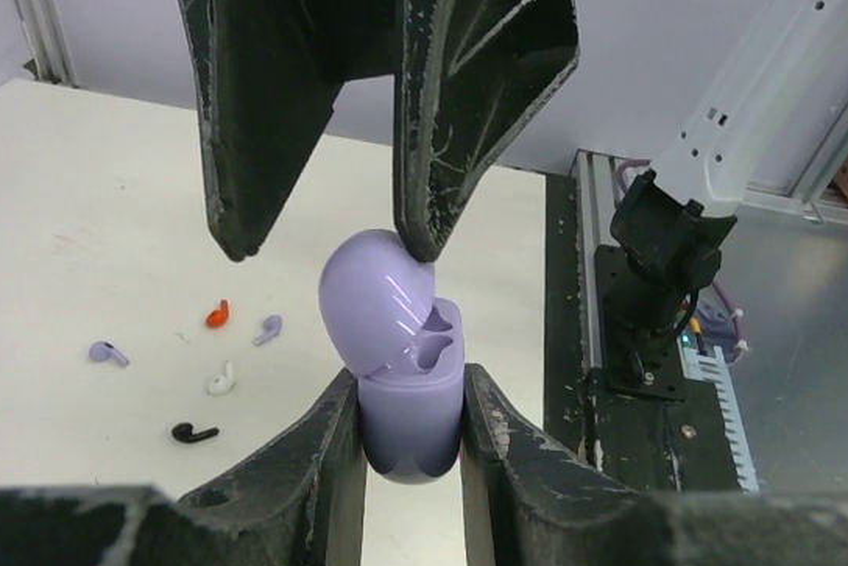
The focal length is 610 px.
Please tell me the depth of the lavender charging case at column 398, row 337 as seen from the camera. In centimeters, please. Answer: 11.1 centimeters.
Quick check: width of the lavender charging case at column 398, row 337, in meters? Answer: Roughly 0.023 meters.
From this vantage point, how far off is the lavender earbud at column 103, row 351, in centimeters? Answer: Depth: 48.2 centimeters.
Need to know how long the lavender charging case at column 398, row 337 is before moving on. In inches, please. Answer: close to 2.0 inches
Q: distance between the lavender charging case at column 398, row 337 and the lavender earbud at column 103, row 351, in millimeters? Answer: approx 449 millimeters
